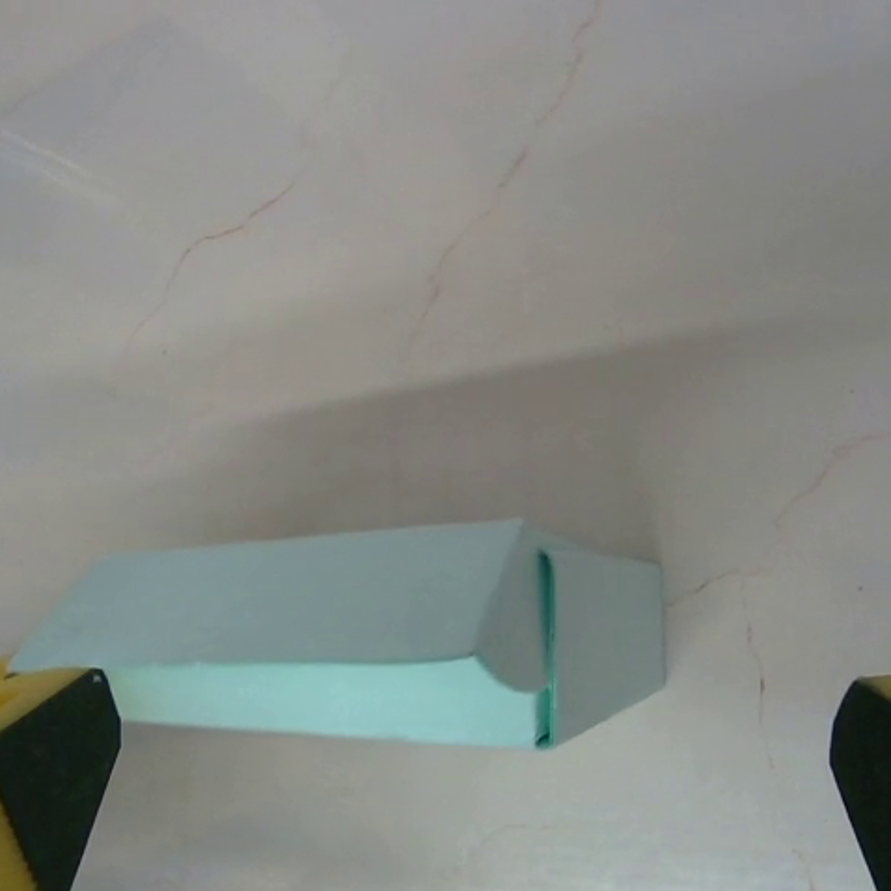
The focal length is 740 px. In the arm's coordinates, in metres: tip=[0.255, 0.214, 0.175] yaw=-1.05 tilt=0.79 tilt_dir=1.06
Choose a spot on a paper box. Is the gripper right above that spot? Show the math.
Paper box: at (338, 616)
Spot straight below the gripper: (704, 636)
Gap right in the picture ≈ -0.055 m
Gap up in the picture ≈ 0.009 m
Picture right, in the arm's axes = (cos(yaw), sin(yaw)) = (cos(-1.05), sin(-1.05)) = (0.498, -0.867)
Picture up, in the arm's axes = (-sin(yaw), cos(yaw)) = (0.867, 0.498)
Move = gap right × picture right + gap up × picture up = -0.055 × (0.498, -0.867) + 0.009 × (0.867, 0.498) = (-0.020, 0.052) m
Goal = tip + move = (0.255, 0.214) + (-0.020, 0.052) = (0.235, 0.266) m
Distance to move = √((-0.020)² + 0.052²) = 0.056 m
Lined up (within 0.02 m)? 0.056 ≥ 0.02, so no
